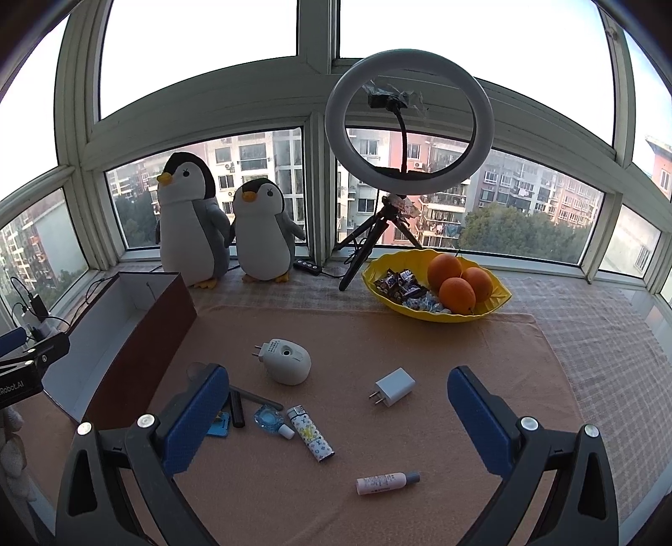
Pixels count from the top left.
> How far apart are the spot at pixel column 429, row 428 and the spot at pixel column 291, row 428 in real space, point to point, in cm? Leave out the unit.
17.4
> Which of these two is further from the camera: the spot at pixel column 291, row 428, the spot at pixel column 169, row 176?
spot at pixel column 169, row 176
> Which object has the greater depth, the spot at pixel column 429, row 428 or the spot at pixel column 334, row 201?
spot at pixel column 334, row 201
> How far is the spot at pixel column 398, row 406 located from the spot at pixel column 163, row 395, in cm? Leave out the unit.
34.1
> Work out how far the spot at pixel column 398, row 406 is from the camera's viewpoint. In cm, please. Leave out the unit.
31.0
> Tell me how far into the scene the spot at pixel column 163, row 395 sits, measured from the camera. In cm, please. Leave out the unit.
30.0
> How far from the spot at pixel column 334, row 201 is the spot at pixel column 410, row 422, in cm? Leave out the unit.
44.0
